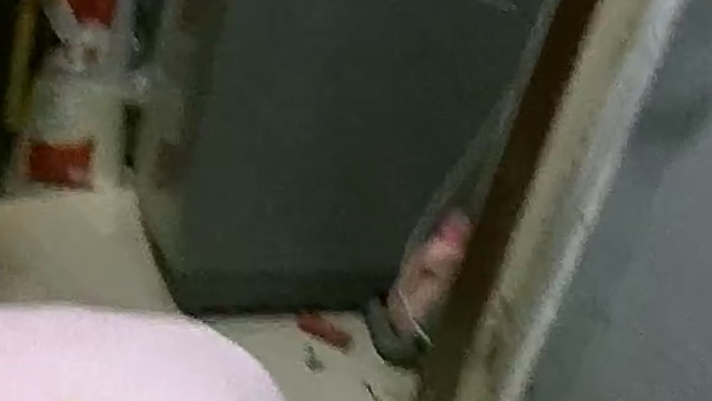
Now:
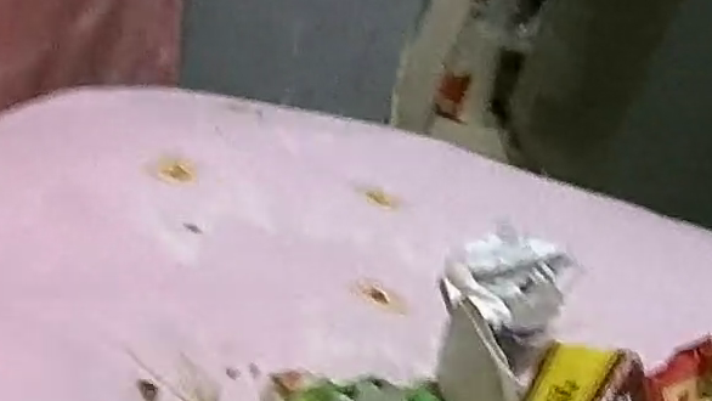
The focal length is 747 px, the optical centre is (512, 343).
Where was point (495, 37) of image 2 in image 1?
[115, 93]
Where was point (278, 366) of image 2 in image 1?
out of view
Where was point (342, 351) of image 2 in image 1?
out of view
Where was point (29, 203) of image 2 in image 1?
out of view
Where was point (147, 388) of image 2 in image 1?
out of view
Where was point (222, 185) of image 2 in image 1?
out of view
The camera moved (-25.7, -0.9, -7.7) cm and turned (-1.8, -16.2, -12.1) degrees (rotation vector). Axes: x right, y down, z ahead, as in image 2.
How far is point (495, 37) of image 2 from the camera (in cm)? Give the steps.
Same point in image 1: (115, 93)
Lens distortion: too large to triangulate
Depth by eye ~ 150.0 cm
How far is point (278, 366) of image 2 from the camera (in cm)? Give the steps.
Same point in image 1: out of view, so can't triangulate
Depth by eye ~ 16.6 cm
